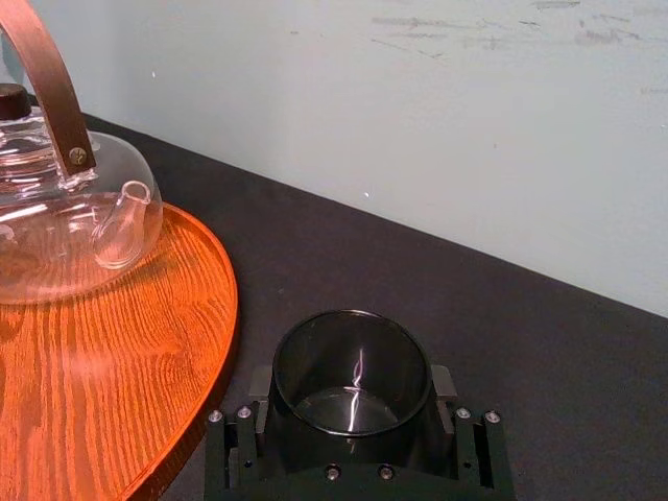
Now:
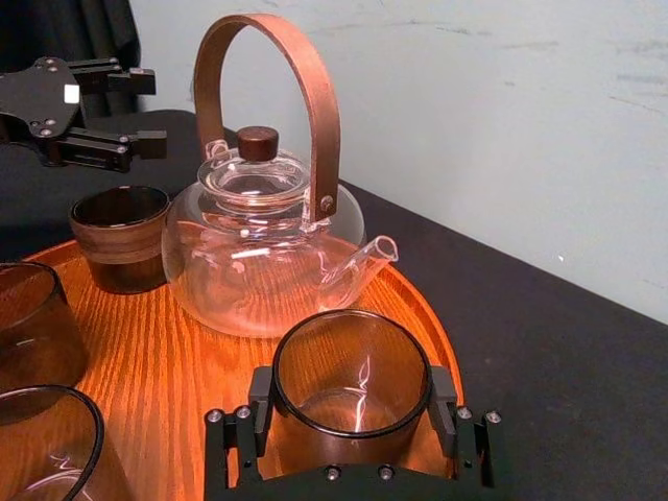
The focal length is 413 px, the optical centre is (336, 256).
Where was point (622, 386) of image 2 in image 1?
[395, 295]
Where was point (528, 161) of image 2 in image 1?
[323, 106]
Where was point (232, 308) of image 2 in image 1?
[0, 276]
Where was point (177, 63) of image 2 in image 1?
out of view
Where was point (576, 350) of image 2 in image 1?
[364, 271]
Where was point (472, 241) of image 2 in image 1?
[292, 189]
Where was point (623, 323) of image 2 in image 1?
[410, 244]
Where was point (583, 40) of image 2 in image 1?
out of view
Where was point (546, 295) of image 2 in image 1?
[349, 229]
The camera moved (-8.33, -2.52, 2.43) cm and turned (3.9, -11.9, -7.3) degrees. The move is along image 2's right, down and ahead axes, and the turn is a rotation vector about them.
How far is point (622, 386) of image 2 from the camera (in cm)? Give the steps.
Match in image 1: (395, 295)
Lens distortion: small
Without the rotation = (395, 295) rotated by (-3.9, 11.9, 7.3) degrees = (480, 340)
Parallax in x = 480 - 622 = -142 px
Pixels from centre = 480 - 336 = 144 px
Depth = (focal length * move right - pixels from centre * move ahead) / parallax = (413 * (-8.33) - 144 * 2.43) / (-142) = (-3440.29 - 349.92) / (-142) = -3790.21 / (-142) = 26.7 cm
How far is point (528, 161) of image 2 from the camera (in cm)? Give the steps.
Match in image 1: (323, 106)
Lens distortion: small
Without the rotation = (323, 106) rotated by (-3.9, 11.9, 7.3) degrees = (426, 140)
Parallax in x = 426 - 528 = -102 px
Pixels from centre = 426 - 336 = 90 px
Depth = (focal length * move right - pixels from centre * move ahead) / parallax = (413 * (-8.33) - 90 * 2.43) / (-102) = (-3440.29 - 218.7) / (-102) = -3658.99 / (-102) = 35.9 cm
